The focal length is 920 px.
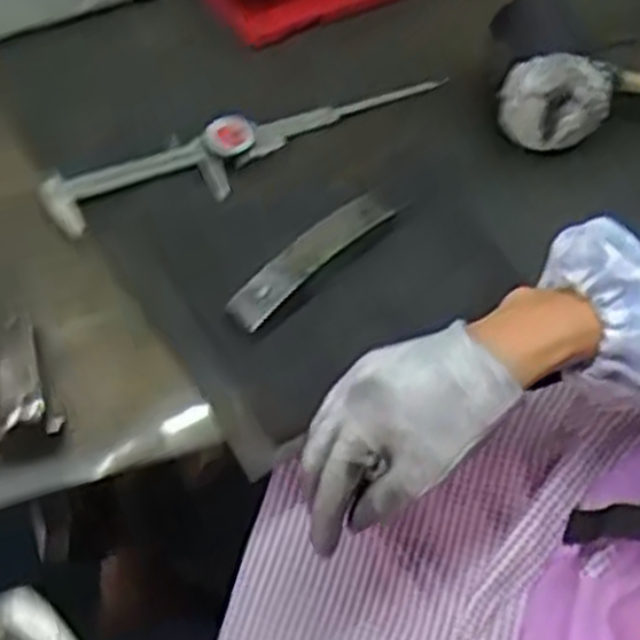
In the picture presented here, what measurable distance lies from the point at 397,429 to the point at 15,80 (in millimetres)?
516

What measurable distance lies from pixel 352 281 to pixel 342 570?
0.653 feet

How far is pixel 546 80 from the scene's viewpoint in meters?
0.68

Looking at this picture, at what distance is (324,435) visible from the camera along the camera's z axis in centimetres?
48.3

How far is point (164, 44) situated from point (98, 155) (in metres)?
0.27

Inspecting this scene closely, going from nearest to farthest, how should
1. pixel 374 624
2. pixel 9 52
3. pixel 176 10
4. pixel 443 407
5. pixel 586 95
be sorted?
pixel 443 407, pixel 374 624, pixel 586 95, pixel 9 52, pixel 176 10

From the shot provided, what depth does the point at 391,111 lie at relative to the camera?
0.74 m

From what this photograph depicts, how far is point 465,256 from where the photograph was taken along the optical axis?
69.4 centimetres

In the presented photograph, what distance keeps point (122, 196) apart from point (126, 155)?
0.03m

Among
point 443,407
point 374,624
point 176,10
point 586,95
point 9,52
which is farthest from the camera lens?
point 176,10

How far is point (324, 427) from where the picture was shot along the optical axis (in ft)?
1.59

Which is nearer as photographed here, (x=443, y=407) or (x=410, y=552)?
(x=443, y=407)

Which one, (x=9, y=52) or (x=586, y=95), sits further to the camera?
(x=9, y=52)

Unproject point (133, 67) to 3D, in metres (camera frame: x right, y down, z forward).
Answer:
(-0.183, -0.248, 0.878)

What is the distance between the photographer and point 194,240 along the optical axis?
2.085 feet

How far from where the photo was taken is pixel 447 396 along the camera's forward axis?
1.490 ft

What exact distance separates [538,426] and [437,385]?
17.0 centimetres

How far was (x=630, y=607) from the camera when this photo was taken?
0.47 metres

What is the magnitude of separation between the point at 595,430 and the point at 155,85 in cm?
56.5

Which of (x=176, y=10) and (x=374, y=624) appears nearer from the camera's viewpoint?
(x=374, y=624)

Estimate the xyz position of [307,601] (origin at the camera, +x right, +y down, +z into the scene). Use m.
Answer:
(-0.008, 0.167, 0.555)

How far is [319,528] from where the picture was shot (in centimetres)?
48.1

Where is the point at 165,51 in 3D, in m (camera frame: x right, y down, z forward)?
(-0.154, -0.269, 0.896)
